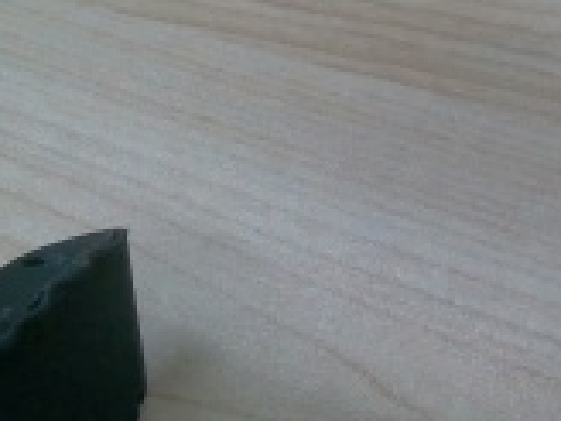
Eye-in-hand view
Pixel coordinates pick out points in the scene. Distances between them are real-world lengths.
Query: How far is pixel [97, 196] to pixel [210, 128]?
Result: 2 cm
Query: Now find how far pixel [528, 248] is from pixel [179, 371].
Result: 5 cm
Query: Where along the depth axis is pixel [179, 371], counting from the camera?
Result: 10 cm
